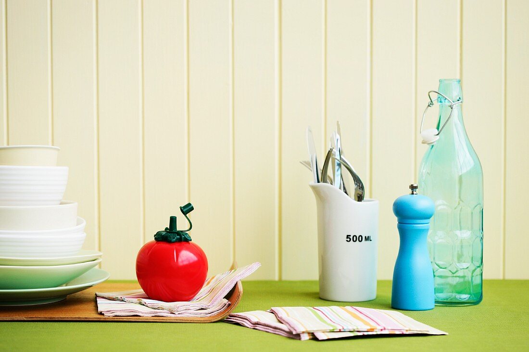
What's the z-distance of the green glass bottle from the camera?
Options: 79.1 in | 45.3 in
45.3 in

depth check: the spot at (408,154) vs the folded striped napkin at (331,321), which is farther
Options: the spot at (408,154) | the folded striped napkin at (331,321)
the spot at (408,154)

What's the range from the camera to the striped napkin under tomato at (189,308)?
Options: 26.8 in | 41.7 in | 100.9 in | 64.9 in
41.7 in

